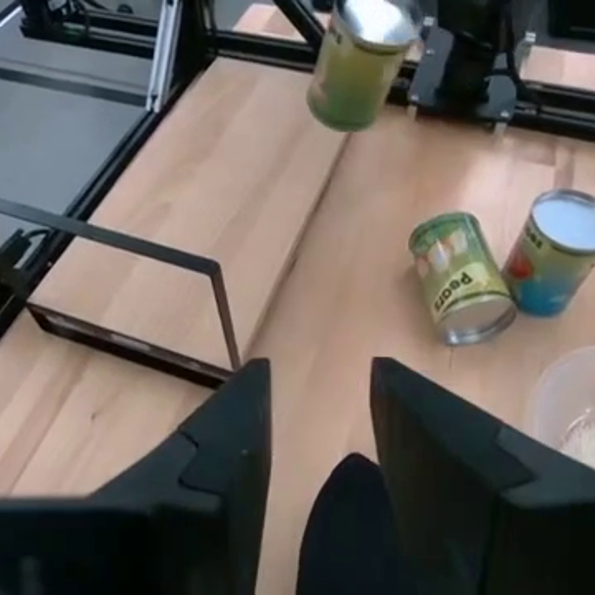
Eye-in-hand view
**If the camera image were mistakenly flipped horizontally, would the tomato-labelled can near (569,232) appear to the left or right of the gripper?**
left

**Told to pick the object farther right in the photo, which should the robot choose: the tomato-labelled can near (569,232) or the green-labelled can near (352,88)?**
the tomato-labelled can

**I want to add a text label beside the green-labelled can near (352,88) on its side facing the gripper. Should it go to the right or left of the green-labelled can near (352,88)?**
left

